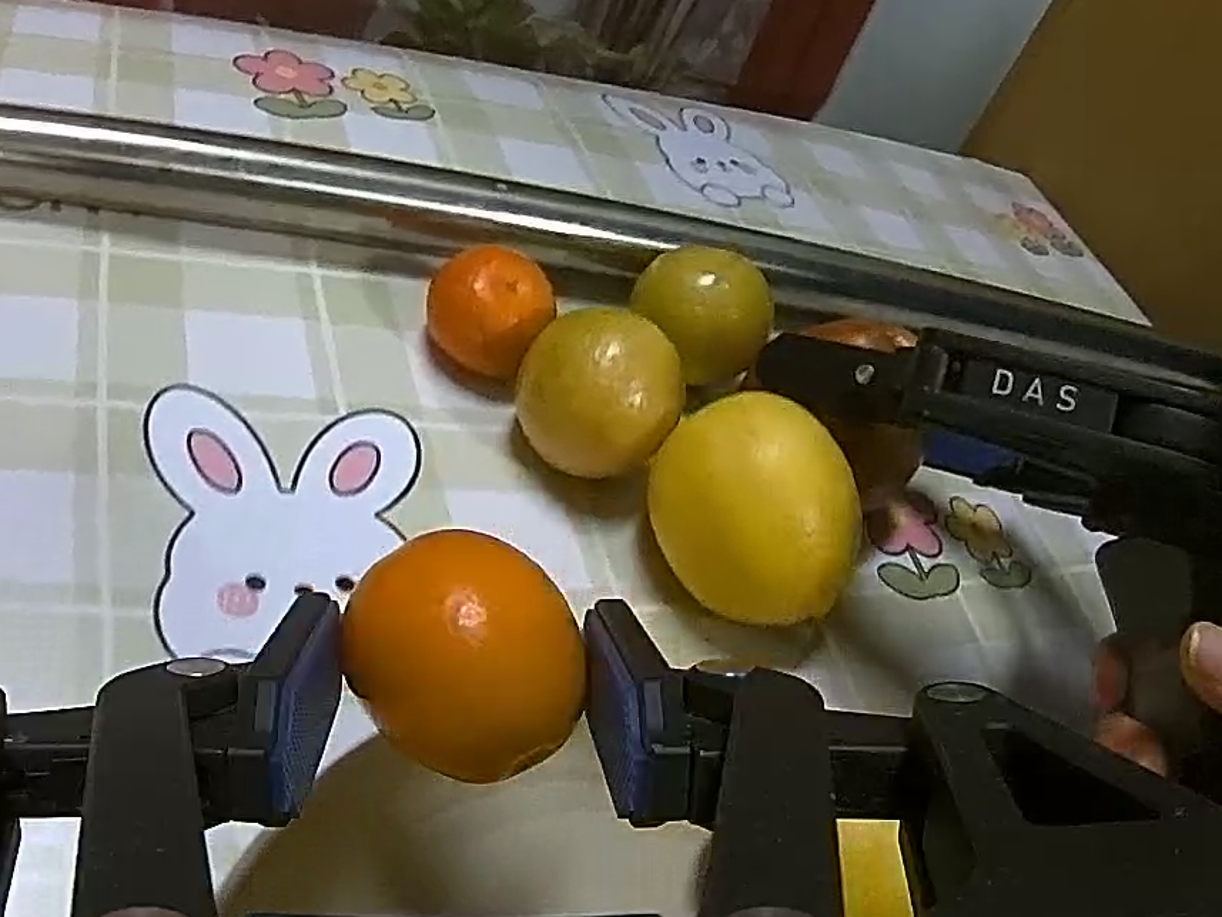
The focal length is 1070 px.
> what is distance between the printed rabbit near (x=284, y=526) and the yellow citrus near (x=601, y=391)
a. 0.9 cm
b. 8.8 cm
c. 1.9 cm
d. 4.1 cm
b. 8.8 cm
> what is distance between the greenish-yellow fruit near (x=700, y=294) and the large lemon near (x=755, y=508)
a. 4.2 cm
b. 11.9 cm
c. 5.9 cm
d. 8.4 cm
d. 8.4 cm
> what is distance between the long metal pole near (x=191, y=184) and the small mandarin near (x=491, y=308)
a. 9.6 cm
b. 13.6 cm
a. 9.6 cm
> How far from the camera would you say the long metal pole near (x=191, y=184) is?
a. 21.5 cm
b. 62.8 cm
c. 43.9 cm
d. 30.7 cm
d. 30.7 cm
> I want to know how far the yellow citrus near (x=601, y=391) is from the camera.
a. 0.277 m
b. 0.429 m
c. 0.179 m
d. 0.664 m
a. 0.277 m
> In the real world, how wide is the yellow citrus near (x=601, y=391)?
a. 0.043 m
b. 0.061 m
a. 0.043 m
